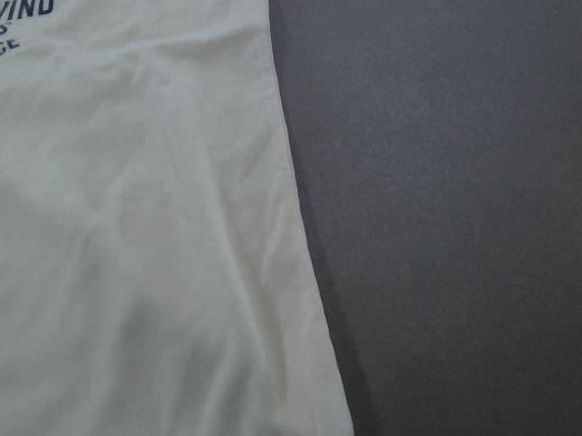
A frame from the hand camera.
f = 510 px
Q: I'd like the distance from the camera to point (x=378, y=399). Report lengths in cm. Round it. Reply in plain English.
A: The depth of point (x=378, y=399) is 16 centimeters.
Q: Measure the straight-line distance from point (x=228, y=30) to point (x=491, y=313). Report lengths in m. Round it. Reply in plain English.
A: The actual distance between point (x=228, y=30) and point (x=491, y=313) is close to 0.18 meters.
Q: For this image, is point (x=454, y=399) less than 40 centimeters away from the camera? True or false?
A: true
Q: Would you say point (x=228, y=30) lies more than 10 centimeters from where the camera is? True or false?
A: true
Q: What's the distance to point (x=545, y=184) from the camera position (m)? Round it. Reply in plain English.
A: Point (x=545, y=184) lies at roughly 0.19 meters from the camera.
